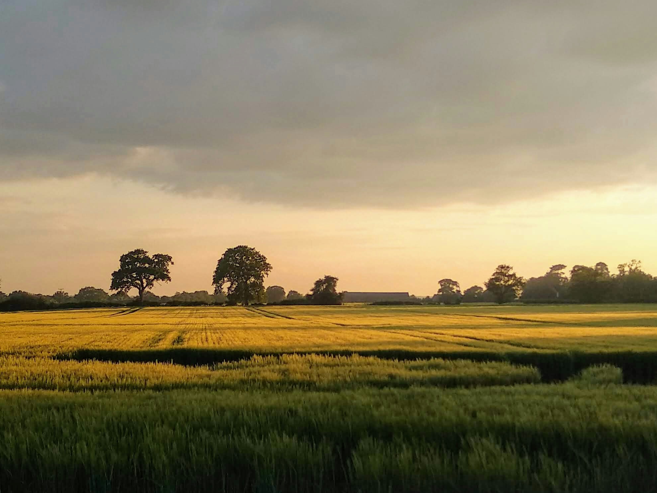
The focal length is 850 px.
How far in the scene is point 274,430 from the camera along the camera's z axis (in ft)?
34.3

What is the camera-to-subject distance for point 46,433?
10.2 m

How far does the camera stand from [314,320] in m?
67.4

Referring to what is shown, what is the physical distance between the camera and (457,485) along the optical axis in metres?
8.19

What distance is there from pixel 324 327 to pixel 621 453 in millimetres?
43246

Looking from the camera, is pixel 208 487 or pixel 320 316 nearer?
pixel 208 487

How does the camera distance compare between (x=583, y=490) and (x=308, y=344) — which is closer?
(x=583, y=490)

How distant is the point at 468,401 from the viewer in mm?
14465

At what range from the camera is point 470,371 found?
2232 cm

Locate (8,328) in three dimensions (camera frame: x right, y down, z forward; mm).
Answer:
(-18810, 4890, 49156)

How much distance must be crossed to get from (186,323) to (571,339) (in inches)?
1258

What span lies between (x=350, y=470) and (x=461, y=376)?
12322 millimetres

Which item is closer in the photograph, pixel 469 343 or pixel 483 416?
pixel 483 416

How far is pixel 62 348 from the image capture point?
106 ft

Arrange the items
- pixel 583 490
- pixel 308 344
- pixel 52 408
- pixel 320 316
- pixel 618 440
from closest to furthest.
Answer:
pixel 583 490 < pixel 618 440 < pixel 52 408 < pixel 308 344 < pixel 320 316

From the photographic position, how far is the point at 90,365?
2426 centimetres

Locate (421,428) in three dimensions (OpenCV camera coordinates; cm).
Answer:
(125, 246, 1131)

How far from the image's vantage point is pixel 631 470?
915cm

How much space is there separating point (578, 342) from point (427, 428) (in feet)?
80.0

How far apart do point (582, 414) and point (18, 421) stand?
8005 mm

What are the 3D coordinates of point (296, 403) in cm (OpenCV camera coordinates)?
(-53, 261, 1382)

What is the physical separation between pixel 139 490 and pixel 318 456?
199 cm

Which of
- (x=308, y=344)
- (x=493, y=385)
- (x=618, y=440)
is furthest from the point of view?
(x=308, y=344)
